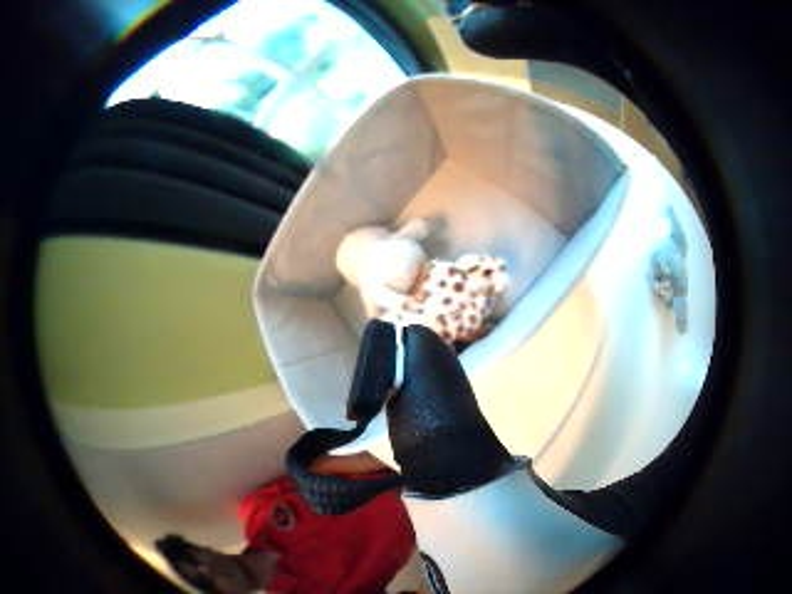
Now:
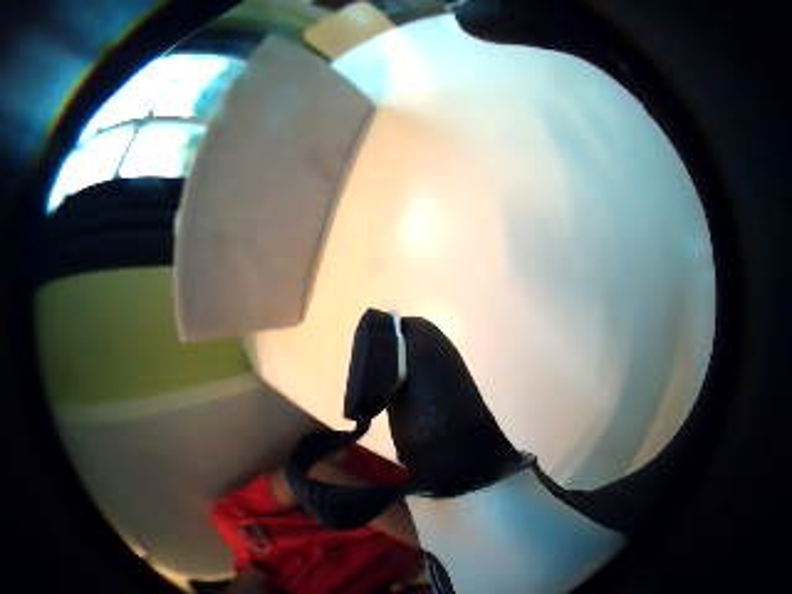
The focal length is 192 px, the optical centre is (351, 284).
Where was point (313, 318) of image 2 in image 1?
hidden
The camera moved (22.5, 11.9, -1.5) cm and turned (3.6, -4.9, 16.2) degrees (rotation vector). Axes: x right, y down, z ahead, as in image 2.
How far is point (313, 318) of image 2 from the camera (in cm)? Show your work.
Same point in image 1: hidden, so can't triangulate
Estimated depth ≈ 27.7 cm
